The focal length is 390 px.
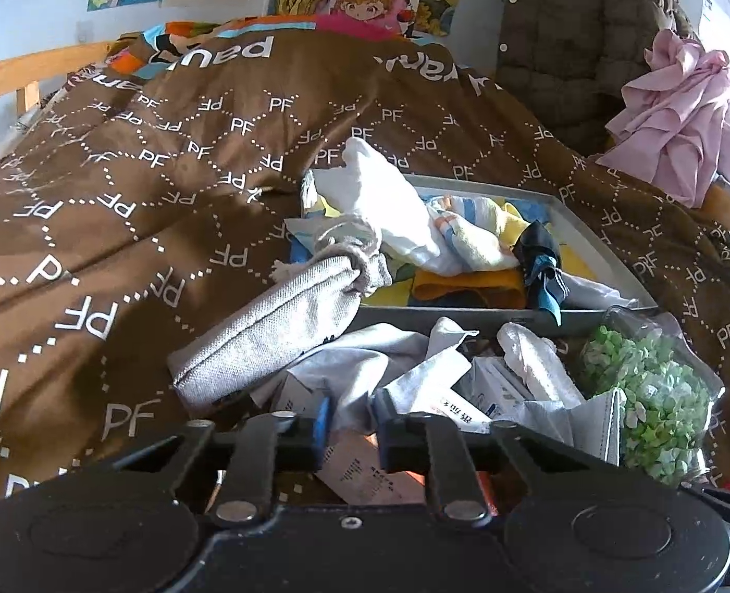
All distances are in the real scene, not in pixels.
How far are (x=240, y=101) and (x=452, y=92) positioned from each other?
351 mm

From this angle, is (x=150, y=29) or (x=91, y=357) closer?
(x=91, y=357)

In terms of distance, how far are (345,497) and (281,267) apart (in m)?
0.148

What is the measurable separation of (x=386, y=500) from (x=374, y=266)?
12.5 centimetres

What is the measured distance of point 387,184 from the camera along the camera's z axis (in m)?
0.276

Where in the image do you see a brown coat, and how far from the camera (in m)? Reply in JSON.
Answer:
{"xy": [571, 40], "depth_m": 0.626}

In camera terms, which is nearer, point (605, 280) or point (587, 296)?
point (587, 296)

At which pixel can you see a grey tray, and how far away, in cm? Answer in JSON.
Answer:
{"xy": [603, 249], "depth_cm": 40.6}

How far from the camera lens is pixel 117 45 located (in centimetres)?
63.4

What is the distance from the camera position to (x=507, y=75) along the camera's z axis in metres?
0.765

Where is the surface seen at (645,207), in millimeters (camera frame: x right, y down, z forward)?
(396, -126, 434)

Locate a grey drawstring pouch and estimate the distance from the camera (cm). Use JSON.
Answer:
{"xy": [269, 327], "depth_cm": 16.9}

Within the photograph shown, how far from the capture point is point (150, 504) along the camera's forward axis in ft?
0.177

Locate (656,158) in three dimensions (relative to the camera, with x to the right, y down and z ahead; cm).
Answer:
(46.9, -22.4, 46.5)

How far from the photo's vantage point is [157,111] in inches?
17.19

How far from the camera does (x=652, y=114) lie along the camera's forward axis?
0.467 m

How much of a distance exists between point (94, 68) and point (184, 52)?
0.774 feet

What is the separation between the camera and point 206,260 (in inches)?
11.53

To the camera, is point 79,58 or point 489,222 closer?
point 489,222

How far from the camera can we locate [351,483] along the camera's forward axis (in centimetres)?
16.9

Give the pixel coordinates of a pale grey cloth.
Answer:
[363,363]
